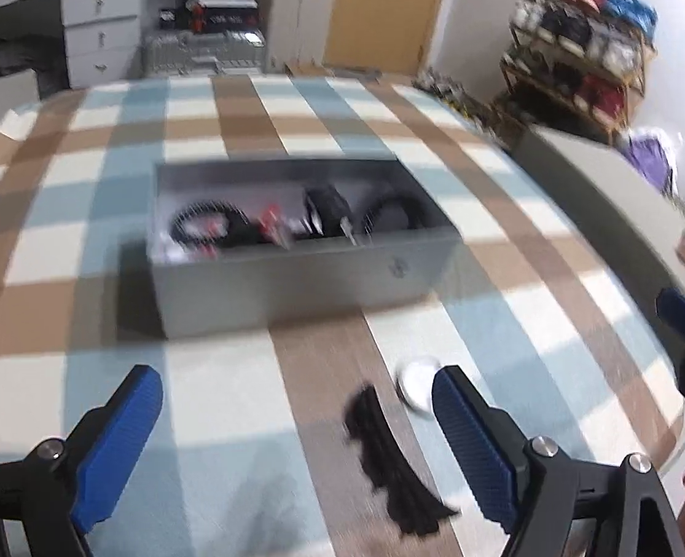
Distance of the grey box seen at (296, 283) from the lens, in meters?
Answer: 0.202 meters
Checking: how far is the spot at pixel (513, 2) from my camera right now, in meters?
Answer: 1.509 meters
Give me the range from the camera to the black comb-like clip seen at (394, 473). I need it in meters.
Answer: 0.180 meters
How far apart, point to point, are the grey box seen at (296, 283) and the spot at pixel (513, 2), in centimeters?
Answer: 222.5 centimeters
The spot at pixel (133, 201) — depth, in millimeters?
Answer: 277 millimeters
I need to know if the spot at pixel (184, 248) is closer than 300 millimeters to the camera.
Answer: yes
